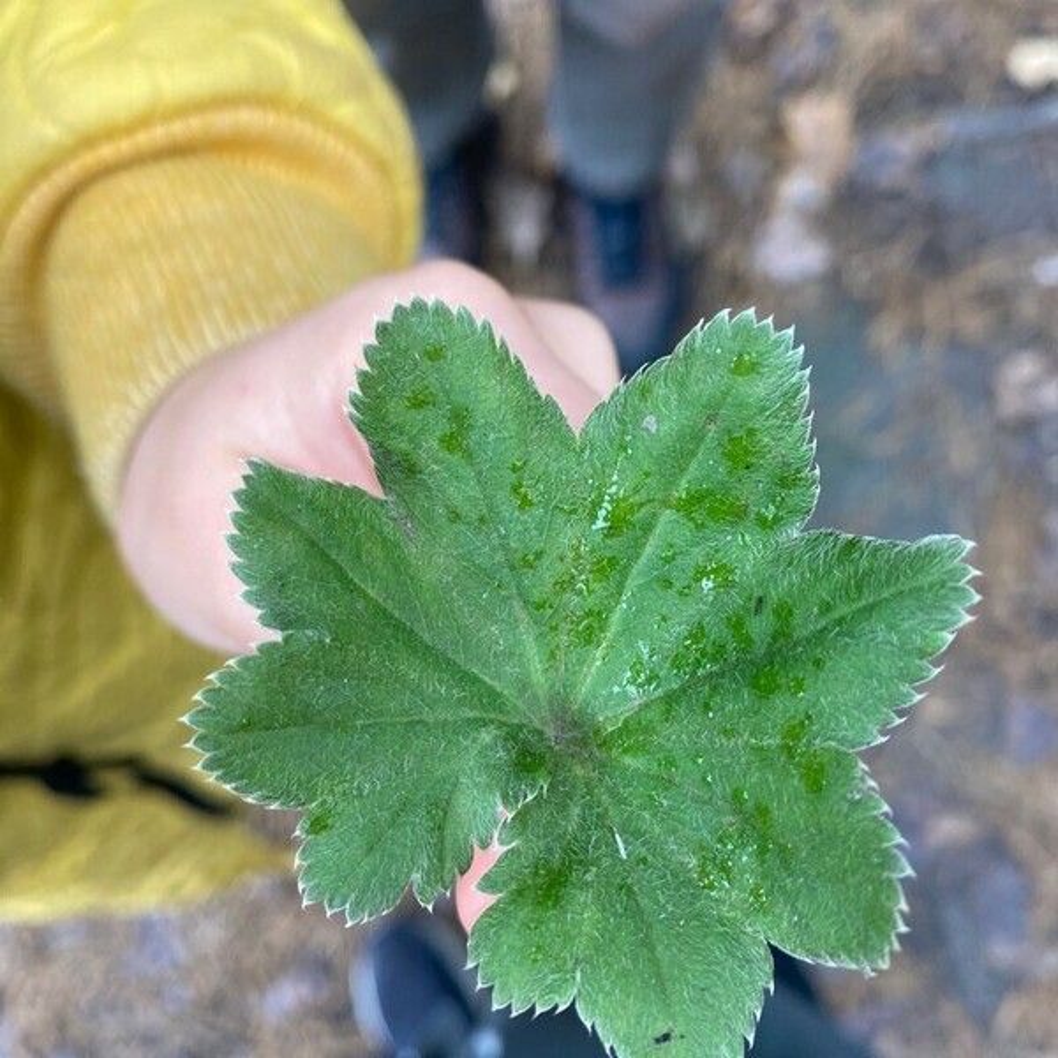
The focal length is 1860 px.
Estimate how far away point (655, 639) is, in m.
0.93
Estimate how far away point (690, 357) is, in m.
0.91
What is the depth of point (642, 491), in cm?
91.8
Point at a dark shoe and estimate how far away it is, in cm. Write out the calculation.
Position in the image: (626, 272)
Edge pixels: (603, 198), (655, 358)
Size in pixels = sqrt((655 - 603)**2 + (358 - 198)**2) = 168 px
True size ~ 16.0 cm
Distance from the camera = focal length * true size / size in pixels = 1860 * 16.0 / 168 = 177.1 cm
